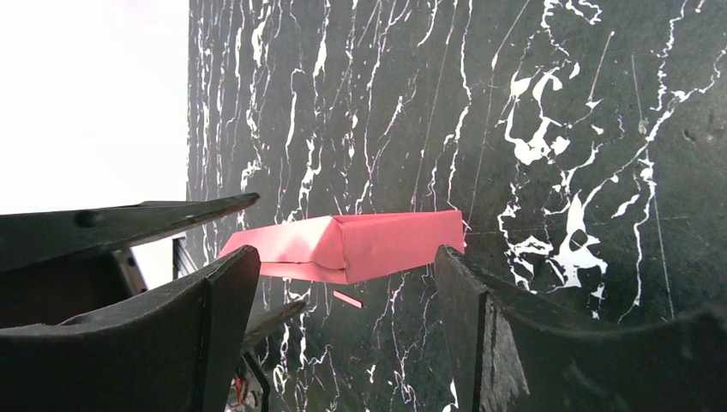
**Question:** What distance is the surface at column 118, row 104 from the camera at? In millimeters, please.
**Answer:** Approximately 563 millimeters.

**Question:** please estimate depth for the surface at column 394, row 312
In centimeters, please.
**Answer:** Approximately 25.0 centimeters.

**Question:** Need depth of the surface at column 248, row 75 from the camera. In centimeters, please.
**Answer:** Approximately 40.3 centimeters.

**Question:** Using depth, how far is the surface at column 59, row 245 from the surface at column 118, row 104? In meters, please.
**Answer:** Approximately 0.515 meters.

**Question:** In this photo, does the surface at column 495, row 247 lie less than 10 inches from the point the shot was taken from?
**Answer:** Yes.

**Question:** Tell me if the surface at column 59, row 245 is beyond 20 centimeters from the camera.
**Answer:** No.

